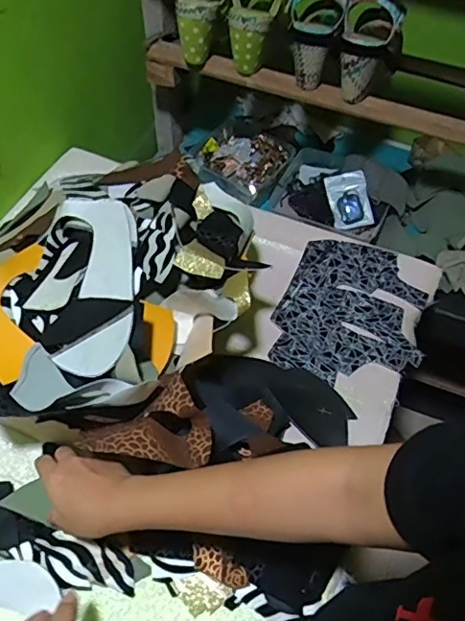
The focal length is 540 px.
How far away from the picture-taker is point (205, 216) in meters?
0.644

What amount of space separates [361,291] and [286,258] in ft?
0.385

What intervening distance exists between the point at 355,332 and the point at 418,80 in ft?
1.551

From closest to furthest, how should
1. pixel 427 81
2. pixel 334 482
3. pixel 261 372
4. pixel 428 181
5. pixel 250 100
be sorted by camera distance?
pixel 334 482
pixel 261 372
pixel 427 81
pixel 428 181
pixel 250 100

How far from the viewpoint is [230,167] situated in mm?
985

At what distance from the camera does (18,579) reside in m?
0.517

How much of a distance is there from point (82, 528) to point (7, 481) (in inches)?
6.12

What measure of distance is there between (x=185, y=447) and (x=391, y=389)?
0.288 m

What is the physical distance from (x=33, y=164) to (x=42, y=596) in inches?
23.86

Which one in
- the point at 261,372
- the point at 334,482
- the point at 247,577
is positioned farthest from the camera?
the point at 261,372

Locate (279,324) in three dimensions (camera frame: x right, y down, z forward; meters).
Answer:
(0.063, 0.020, 0.719)

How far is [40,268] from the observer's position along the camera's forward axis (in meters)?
0.610

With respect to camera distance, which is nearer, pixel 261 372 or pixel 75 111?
pixel 261 372

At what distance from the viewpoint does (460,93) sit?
2.858ft

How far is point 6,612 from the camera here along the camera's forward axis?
1.662ft

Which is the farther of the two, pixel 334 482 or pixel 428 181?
pixel 428 181

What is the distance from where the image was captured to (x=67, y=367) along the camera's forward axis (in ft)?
1.744

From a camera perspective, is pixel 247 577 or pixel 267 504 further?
pixel 247 577

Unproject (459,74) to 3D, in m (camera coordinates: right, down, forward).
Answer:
(0.350, -0.362, 0.835)

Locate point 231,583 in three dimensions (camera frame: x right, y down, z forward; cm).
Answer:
(-0.1, 26.8, 51.8)

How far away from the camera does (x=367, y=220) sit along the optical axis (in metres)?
0.930

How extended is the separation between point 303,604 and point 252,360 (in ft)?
0.941

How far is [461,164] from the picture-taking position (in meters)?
0.999
